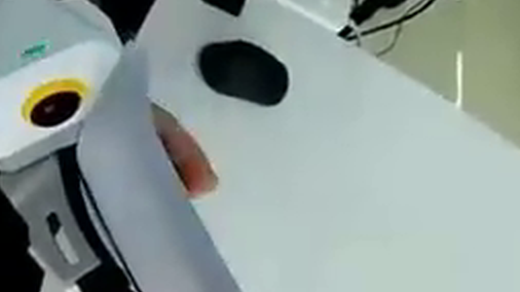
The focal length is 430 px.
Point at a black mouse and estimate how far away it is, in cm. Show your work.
Position in the image: (237, 68)
Endpoints: (200, 59), (287, 82)
Size in the image = √((287 − 200)² + (82 − 59)²) = 90 px
True size ≈ 10.0 cm
Depth = focal length × true size / size in the image = 430 × 10.0 / 90 = 47.8 cm
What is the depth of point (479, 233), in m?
0.608
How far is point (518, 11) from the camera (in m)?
2.651
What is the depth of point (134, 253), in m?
0.169
